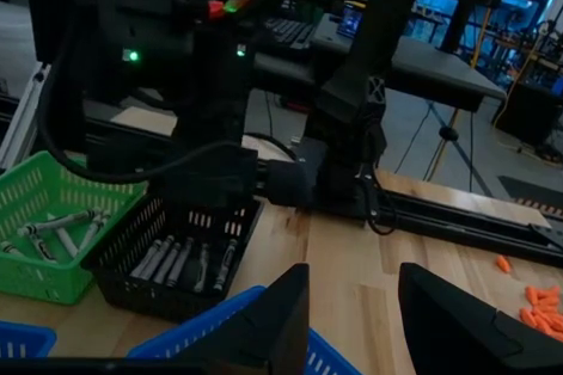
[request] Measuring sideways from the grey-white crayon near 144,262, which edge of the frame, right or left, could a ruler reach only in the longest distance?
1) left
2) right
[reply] 2) right
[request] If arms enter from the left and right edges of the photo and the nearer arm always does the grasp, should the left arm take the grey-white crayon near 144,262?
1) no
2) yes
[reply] 2) yes
